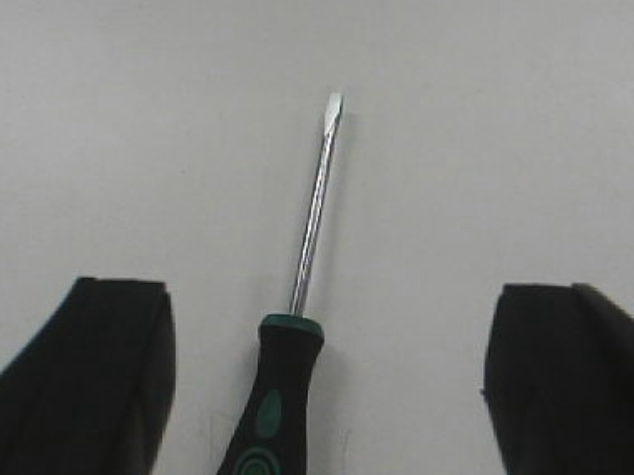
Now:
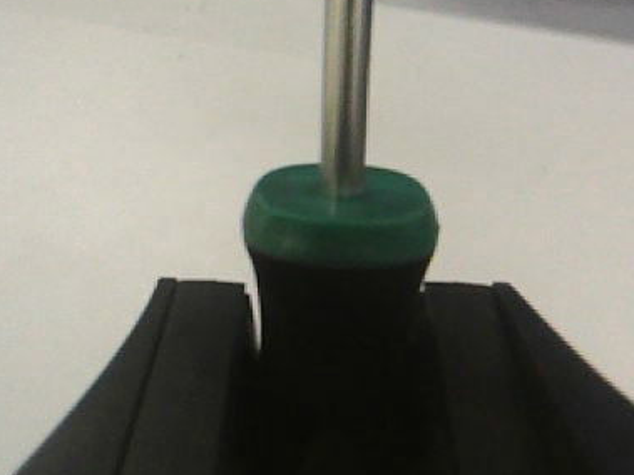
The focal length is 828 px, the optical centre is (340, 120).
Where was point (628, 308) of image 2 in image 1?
[579, 125]
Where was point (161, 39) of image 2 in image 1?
out of view
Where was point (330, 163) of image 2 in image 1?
moved
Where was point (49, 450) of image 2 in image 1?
on the gripper
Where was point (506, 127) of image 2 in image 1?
out of view
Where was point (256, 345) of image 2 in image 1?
on the gripper
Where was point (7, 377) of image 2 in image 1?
out of view
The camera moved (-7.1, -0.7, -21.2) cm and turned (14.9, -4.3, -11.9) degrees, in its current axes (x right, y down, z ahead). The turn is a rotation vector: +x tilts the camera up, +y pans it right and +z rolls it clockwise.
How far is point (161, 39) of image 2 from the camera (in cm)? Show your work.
Match in image 1: out of view, so can't triangulate
Estimated depth: about 73.4 cm
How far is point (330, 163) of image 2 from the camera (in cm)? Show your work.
Match in image 1: it moved, so can't triangulate
Estimated depth: about 10.2 cm
